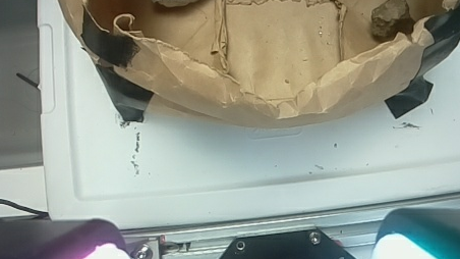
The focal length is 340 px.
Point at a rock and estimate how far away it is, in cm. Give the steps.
Location: (391, 16)
Opposite edges: (370, 25), (409, 10)
Span in pixels = √((409 - 370)² + (25 - 10)²) = 42 px
True span ≈ 3.3 cm
Depth = focal length · true span / span in pixels = 340 · 3.3 / 42 = 26.7 cm
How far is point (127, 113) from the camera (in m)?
0.290
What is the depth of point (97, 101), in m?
0.301
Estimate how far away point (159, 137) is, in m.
0.296
